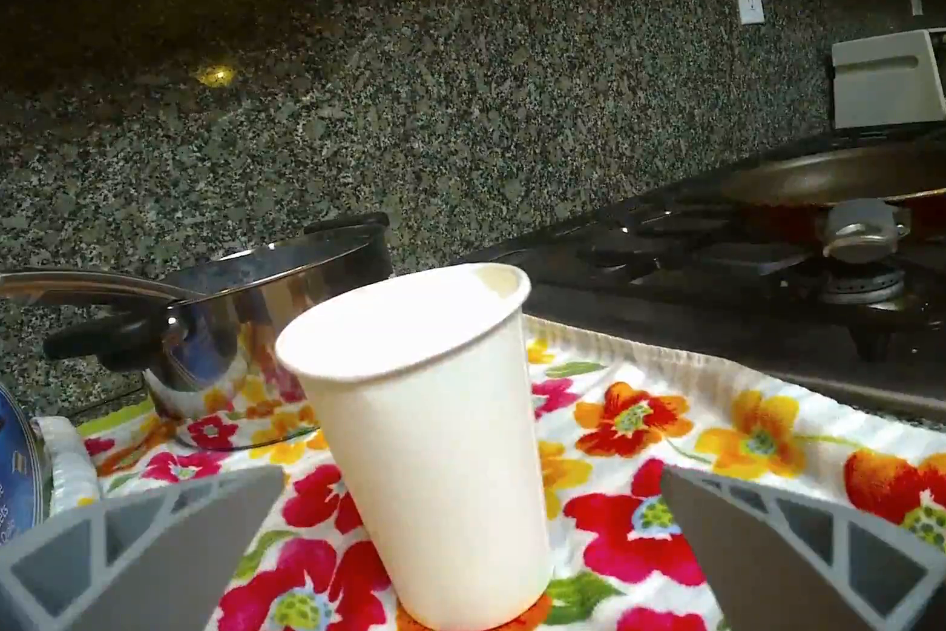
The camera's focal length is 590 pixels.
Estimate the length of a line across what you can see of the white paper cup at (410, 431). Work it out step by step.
Physical span ≈ 12.3 cm
Opposite edges: (399, 276), (425, 625)
Span in the image = √((425 − 399)² + (625 − 276)²) = 350 px
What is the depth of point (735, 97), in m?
0.959
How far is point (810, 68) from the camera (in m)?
1.070
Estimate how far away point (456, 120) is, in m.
0.696
